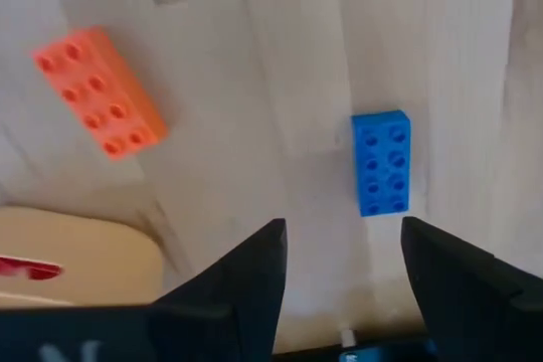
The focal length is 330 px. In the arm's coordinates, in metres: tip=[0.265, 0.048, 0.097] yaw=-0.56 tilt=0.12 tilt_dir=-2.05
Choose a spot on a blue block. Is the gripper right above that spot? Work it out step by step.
Blue block: pixel (380, 129)
Going straight down, the gripper lands at: (329, 132)
Gap right in the picture ≈ 0.028 m
Gap up in the picture ≈ 0.008 m
Picture right, in the arm's axes = (cos(yaw), sin(yaw)) = (cos(-0.56), sin(-0.56)) = (0.847, -0.531)
Picture up, in the arm's axes = (-sin(yaw), cos(yaw)) = (0.531, 0.847)
Move = gap right * picture right + gap up * picture up = 0.028 * (0.847, -0.531) + 0.008 * (0.531, 0.847) = (0.028, -0.008) m
Goal = tip + move = (0.265, 0.048) + (0.028, -0.008) = (0.293, 0.040) m
Length of the move = sqrt(0.028^2 + (-0.008)^2) = 0.029 m
Lined up (within 0.02 m)? 0.029 >= 0.02, so no
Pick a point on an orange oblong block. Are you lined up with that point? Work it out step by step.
Orange oblong block: pixel (80, 63)
Going straight down, the gripper lands at: (329, 132)
Gap right in the picture ≈ -0.124 m
Gap up in the picture ≈ 0.045 m
Picture right, in the arm's axes = (cos(yaw), sin(yaw)) = (cos(-0.56), sin(-0.56)) = (0.847, -0.531)
Picture up, in the arm's axes = (-sin(yaw), cos(yaw)) = (0.531, 0.847)
Move = gap right * picture right + gap up * picture up = -0.124 * (0.847, -0.531) + 0.045 * (0.531, 0.847) = (-0.081, 0.104) m
Goal = tip + move = (0.265, 0.048) + (-0.081, 0.104) = (0.184, 0.152) m
Length of the move = sqrt((-0.081)^2 + 0.104^2) = 0.132 m
Lined up (within 0.02 m)? 0.132 >= 0.02, so no
